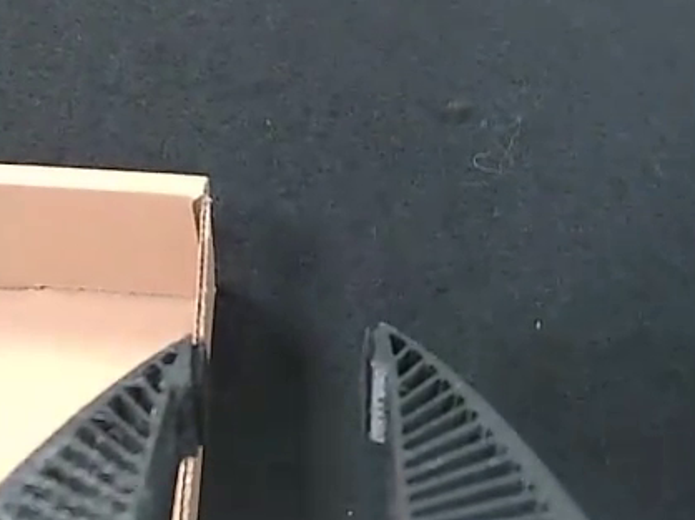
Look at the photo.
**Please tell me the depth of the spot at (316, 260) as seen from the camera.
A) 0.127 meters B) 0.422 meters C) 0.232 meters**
C

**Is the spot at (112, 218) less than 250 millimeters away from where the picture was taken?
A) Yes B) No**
A

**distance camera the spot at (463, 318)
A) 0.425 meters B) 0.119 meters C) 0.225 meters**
C

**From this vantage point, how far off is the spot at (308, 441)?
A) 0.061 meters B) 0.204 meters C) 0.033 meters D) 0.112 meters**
B

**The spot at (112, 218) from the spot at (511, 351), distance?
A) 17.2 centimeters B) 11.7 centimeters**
B

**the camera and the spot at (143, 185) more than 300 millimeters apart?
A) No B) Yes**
A

